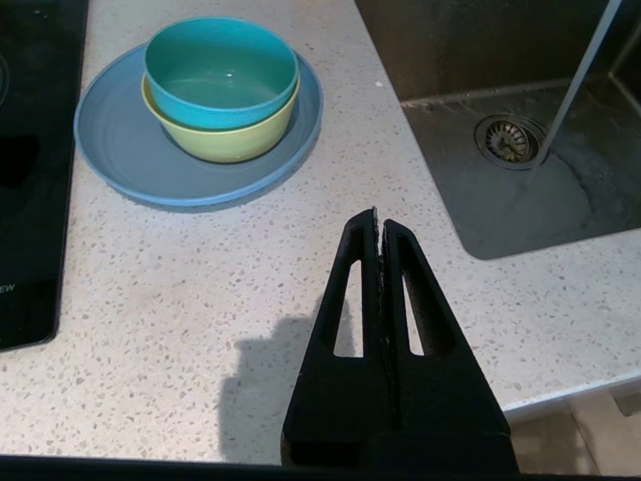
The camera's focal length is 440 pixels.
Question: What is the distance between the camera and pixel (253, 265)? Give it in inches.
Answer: approximately 12.3 inches

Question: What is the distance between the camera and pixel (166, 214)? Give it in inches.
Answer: approximately 13.2 inches

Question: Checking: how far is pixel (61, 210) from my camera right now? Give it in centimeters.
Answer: approximately 33.3 centimeters

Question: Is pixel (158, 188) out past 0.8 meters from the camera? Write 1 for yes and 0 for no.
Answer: 0

